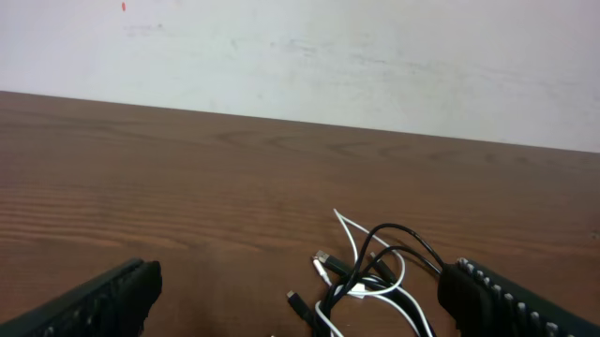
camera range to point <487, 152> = 24.7 in
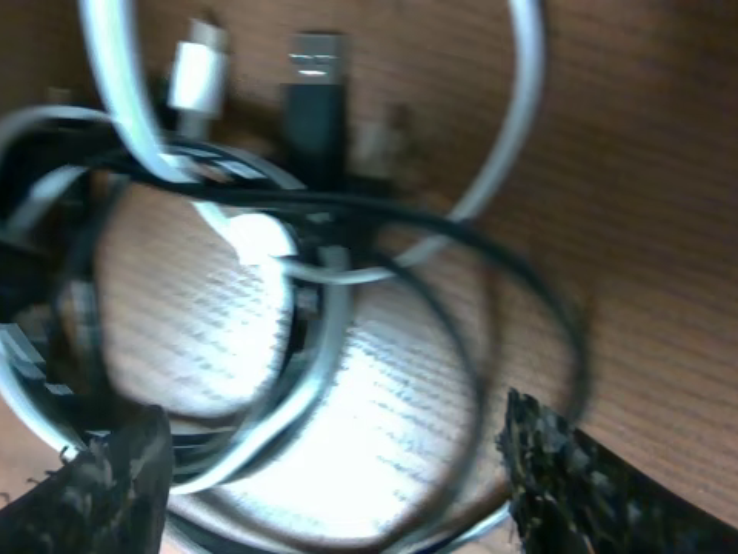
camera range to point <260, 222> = 4.9 in
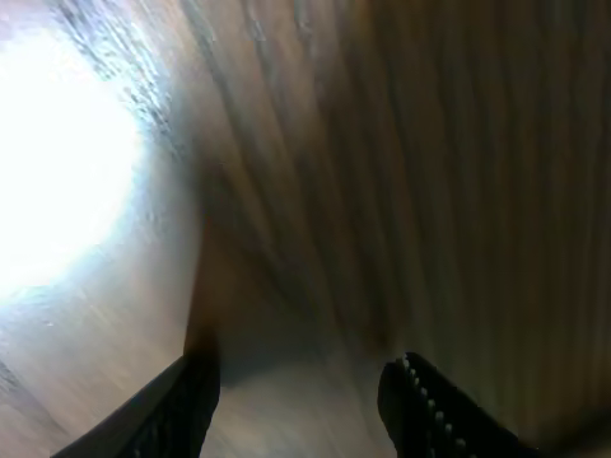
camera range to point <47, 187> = 2.7 in
